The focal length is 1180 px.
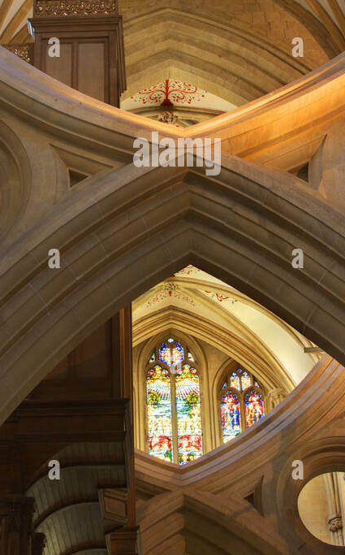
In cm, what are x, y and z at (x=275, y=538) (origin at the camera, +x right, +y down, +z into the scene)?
(100, 253, 1173)

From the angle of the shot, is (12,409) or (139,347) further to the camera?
(139,347)

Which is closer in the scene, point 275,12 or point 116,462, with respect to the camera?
point 116,462

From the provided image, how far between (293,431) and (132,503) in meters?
2.66

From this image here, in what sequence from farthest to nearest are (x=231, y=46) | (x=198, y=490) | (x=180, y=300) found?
(x=180, y=300)
(x=231, y=46)
(x=198, y=490)

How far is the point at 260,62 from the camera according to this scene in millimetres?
16106

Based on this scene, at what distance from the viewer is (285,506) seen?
1212 centimetres

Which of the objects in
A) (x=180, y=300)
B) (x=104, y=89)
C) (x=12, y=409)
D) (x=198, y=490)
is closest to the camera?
(x=12, y=409)

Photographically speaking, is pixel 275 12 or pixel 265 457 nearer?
pixel 265 457

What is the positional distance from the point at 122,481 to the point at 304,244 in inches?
128

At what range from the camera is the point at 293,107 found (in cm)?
826

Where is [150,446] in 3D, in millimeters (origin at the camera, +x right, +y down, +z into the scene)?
(-385, 2955, 21036)

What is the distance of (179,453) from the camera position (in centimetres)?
2101

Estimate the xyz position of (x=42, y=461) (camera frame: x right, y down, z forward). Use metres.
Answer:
(-1.02, 1.43, 9.37)

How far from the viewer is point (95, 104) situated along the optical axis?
27.4ft

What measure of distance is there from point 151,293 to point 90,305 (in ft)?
44.9

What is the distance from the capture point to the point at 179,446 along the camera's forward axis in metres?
21.1

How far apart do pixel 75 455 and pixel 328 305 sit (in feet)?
9.65

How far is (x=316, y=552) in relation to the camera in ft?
37.9

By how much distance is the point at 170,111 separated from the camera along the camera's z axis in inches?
732

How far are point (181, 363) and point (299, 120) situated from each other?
1400 centimetres

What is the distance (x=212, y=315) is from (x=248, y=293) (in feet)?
45.6

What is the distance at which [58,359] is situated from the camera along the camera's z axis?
7.49 meters
